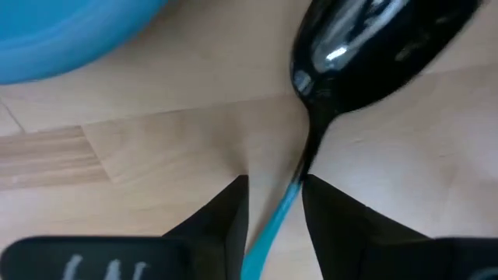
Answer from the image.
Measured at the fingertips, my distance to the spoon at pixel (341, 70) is 2.1 inches.
